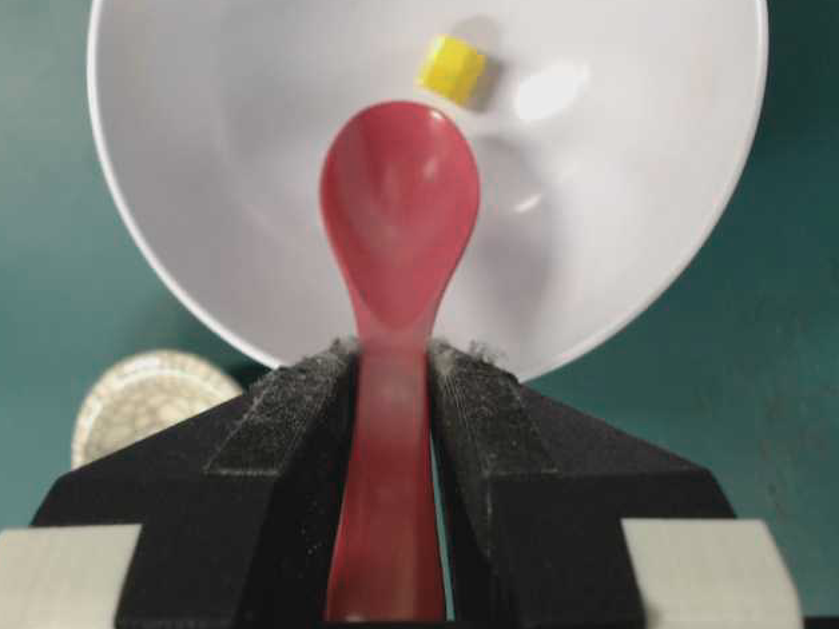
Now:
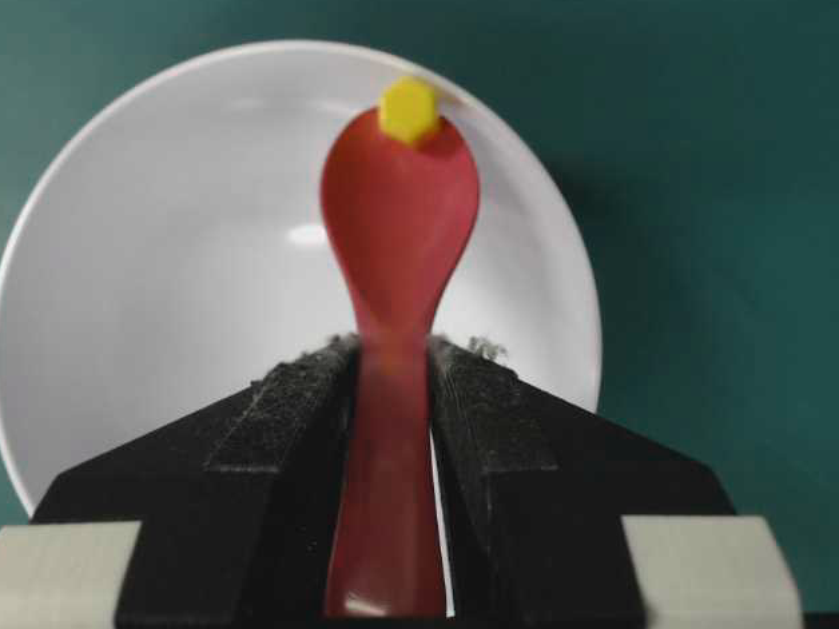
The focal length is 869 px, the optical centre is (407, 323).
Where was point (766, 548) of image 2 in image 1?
on the gripper
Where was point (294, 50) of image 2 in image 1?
out of view
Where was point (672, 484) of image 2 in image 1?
on the gripper
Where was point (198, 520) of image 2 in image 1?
on the gripper
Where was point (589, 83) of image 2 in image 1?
out of view
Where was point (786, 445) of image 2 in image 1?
out of view
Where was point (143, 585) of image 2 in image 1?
on the gripper
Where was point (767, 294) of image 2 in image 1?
out of view
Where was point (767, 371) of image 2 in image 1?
out of view
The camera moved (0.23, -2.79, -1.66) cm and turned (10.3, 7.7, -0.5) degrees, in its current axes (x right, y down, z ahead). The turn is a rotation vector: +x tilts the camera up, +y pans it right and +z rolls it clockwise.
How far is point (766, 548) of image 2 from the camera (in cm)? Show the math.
In image 1: it moves with the camera, so can't triangulate
Depth by eye: about 7.3 cm
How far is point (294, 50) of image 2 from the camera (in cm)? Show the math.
In image 1: out of view, so can't triangulate
Depth by eye: about 22.0 cm
